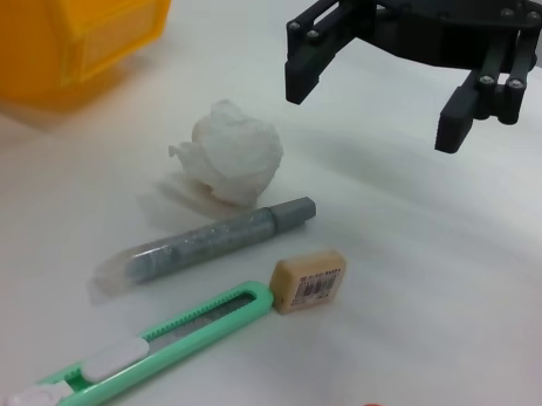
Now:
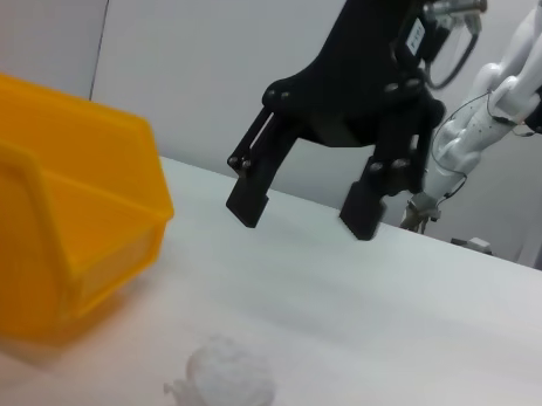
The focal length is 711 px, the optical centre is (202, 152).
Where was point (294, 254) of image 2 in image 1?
hidden
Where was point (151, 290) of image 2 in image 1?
[156, 68]
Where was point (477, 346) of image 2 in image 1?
[484, 135]
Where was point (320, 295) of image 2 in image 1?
[328, 82]
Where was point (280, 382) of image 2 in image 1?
[285, 156]
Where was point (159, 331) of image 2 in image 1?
[164, 106]
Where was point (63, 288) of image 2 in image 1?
[64, 48]
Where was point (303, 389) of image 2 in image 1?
[308, 163]
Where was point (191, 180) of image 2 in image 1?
out of view
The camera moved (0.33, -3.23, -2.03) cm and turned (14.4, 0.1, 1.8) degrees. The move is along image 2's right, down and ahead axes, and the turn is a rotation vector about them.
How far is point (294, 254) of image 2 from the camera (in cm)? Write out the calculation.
Same point in image 1: hidden, so can't triangulate
Estimated depth ≈ 64.7 cm
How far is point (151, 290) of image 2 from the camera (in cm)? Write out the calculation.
Same point in image 1: (156, 68)
Lens distortion: small
Without the rotation = (156, 68) rotated by (-14.4, -0.1, -1.8) degrees = (155, 249)
Shift in y = 249 - 290 = -41 px
Pixels from centre = 249 - 152 = 97 px
Depth = (focal length · move down - pixels from centre · move ahead) / shift = (711 · (-3.23) - 97 · (-2.03)) / (-41) = (-2296.53 - (-196.91)) / (-41) = -2099.62 / (-41) = 51.2 cm
